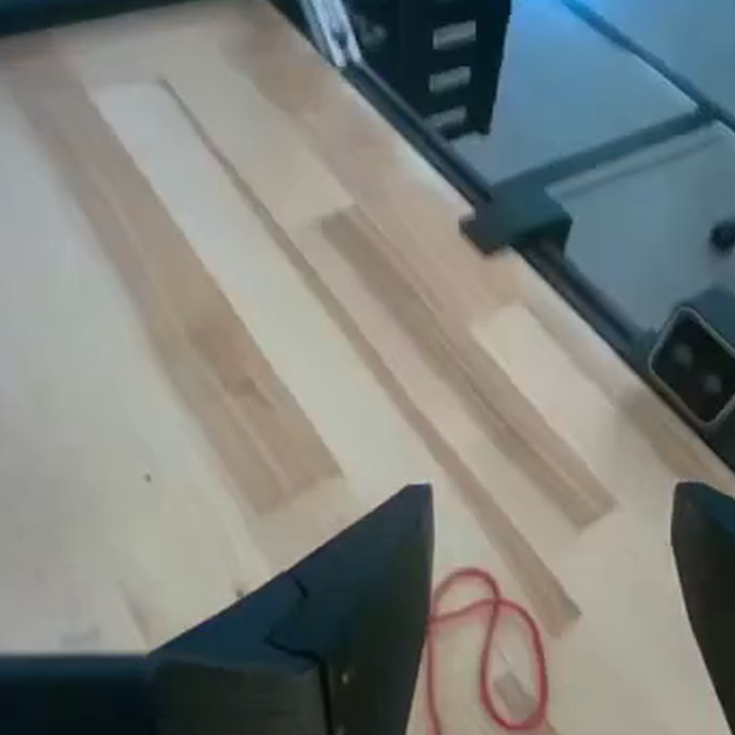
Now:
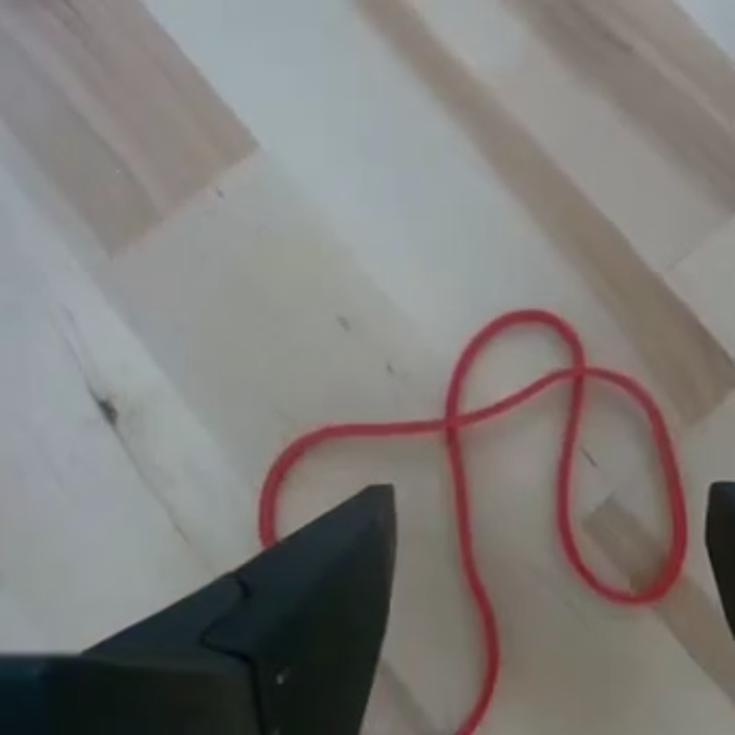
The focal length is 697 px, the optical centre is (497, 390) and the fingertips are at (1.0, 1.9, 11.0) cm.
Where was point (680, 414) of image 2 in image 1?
[547, 632]
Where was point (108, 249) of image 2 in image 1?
[258, 513]
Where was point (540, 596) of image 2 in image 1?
[467, 723]
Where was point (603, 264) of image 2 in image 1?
[512, 550]
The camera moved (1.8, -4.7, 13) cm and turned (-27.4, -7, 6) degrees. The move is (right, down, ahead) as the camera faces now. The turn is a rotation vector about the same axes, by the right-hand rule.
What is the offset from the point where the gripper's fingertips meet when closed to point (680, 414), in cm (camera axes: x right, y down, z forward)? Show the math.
Match in image 1: (547, 632)
Lens distortion: small
Without the rotation = (547, 632) rotated by (27.4, 7, -6) degrees = (638, 279)
Shift in y = 279 - 414 = -135 px
Pixels from centre = 279 - 390 = -111 px
Depth = (focal length × move down - pixels from centre × move ahead) / shift = (697 × (-4.7) - (-111) × 13) / (-135) = (-3275.9 - (-1443)) / (-135) = -1832.9 / (-135) = 13.6 cm
Right of the camera = (x - centre x) × depth / focal length = (680 - 497) × 13.6 / 697 = 3.6 cm
Down from the camera = (y - centre y) × depth / focal length = (414 - 390) × 13.6 / 697 = 0.5 cm
From the fingertips = (right, down, depth) - fingertips = (3.6, 0.5, 13.6) - (1.0, 1.9, 11.0) = (2.6, -1.4, 2.6) cm
Would closing now pinch that exact spot? no
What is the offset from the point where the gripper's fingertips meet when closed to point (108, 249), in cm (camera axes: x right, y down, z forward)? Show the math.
Match in image 1: (258, 513)
Lens distortion: small
Without the rotation = (258, 513) rotated by (27.4, 7, -6) degrees = (343, 194)
Shift in x = 343 - 108 = 235 px
Pixels from centre = 343 - 497 = -154 px
Depth = (focal length × move right - pixels from centre × move ahead) / shift = (697 × 1.8 - (-154) × 13) / 235 = (1254.6 - (-2002)) / 235 = 3256.6 / 235 = 13.9 cm
Right of the camera = (x - centre x) × depth / focal length = (108 - 497) × 13.9 / 697 = -7.8 cm
Down from the camera = (y - centre y) × depth / focal length = (249 - 390) × 13.9 / 697 = -2.8 cm
From the fingertips = (right, down, depth) - fingertips = (-7.8, -2.8, 13.9) - (1.0, 1.9, 11.0) = (-8.8, -4.7, 2.9) cm
Would closing now pinch that exact spot? no
